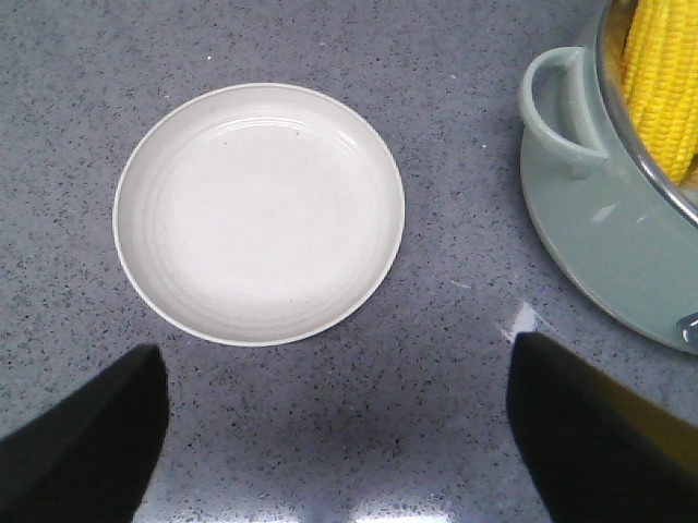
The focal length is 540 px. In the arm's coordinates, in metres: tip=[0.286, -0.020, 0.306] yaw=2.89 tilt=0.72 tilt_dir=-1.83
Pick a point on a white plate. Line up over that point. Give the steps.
White plate: pixel (260, 202)
Where the gripper would land: (326, 413)
Gap right in the picture ≈ -0.048 m
Gap up in the picture ≈ 0.144 m
Picture right, in the arm's axes = (cos(yaw), sin(yaw)) = (cos(2.89), sin(2.89)) = (-0.969, 0.249)
Picture up, in the arm's axes = (-sin(yaw), cos(yaw)) = (-0.249, -0.969)
Move = gap right · picture right + gap up · picture up = -0.048 · (-0.969, 0.249) + 0.144 · (-0.249, -0.969) = (0.011, -0.151) m
New position = tip + move = (0.286, -0.020) + (0.011, -0.151) = (0.297, -0.171) m
Length of the move = √(0.011² + (-0.151)²) = 0.151 m
Already lined up (within 0.02 m)? 0.151 ≥ 0.02, so no
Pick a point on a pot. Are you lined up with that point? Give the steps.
Pot: pixel (616, 226)
Where the gripper would land: (326, 413)
Gap right in the picture ≈ 0.154 m
Gap up in the picture ≈ 0.093 m
Picture right, in the arm's axes = (cos(yaw), sin(yaw)) = (cos(2.89), sin(2.89)) = (-0.969, 0.249)
Picture up, in the arm's axes = (-sin(yaw), cos(yaw)) = (-0.249, -0.969)
Move = gap right · picture right + gap up · picture up = 0.154 · (-0.969, 0.249) + 0.093 · (-0.249, -0.969) = (-0.172, -0.052) m
New position = tip + move = (0.286, -0.020) + (-0.172, -0.052) = (0.114, -0.072) m
Length of the move = √((-0.172)² + (-0.052)²) = 0.180 m
Lined up (within 0.02 m)? 0.180 ≥ 0.02, so no
